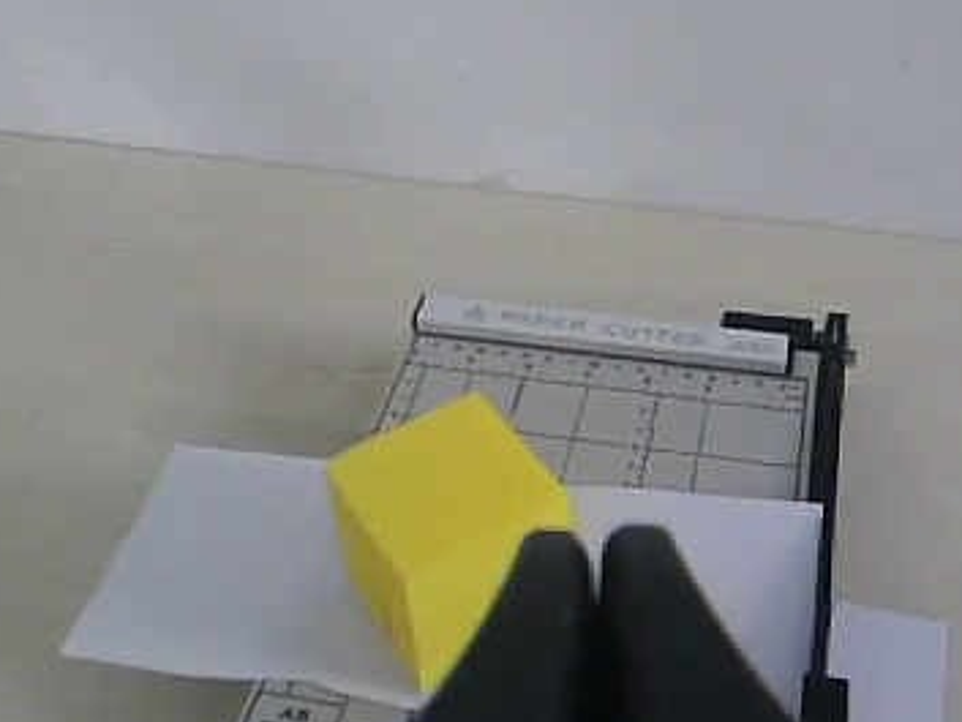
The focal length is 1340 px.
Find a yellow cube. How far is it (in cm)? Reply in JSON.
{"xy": [437, 499], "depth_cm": 44.0}
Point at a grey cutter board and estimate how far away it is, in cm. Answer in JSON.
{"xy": [625, 401], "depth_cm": 55.8}
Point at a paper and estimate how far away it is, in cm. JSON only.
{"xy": [224, 587], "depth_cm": 48.9}
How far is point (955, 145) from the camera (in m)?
0.66
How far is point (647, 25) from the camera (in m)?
0.66
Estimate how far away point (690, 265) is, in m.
0.68
